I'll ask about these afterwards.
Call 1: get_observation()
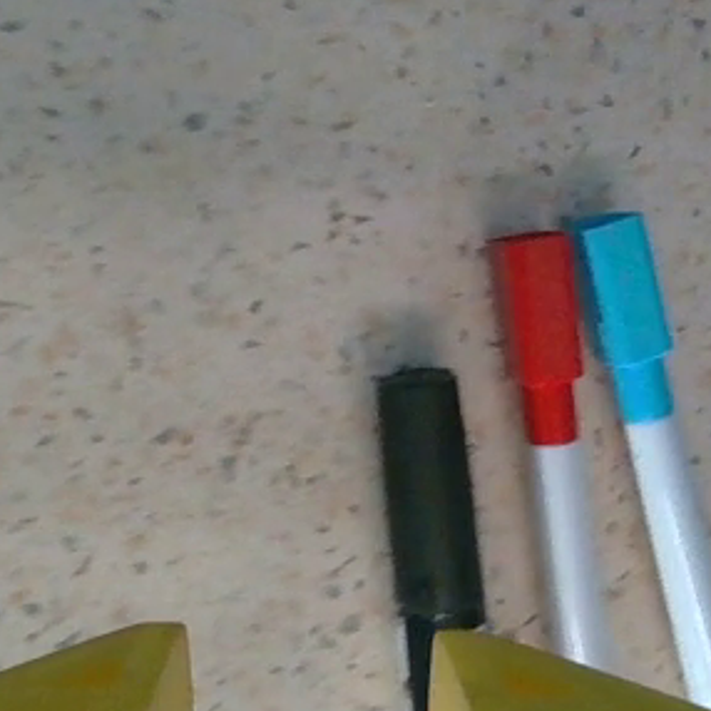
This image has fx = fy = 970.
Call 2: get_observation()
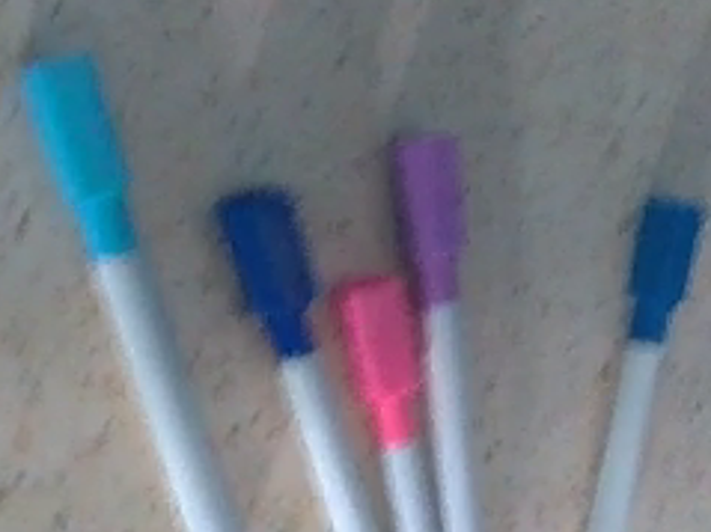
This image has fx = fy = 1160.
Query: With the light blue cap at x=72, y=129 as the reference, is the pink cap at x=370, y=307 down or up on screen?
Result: down
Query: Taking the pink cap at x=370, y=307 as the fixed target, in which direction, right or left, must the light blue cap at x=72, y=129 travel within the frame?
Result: right
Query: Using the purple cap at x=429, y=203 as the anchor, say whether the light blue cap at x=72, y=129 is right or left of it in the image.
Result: left
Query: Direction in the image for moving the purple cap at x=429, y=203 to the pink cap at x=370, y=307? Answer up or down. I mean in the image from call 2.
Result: down
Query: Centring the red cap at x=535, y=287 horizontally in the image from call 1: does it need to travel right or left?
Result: left
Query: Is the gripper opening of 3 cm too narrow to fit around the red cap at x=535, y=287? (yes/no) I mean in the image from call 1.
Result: No
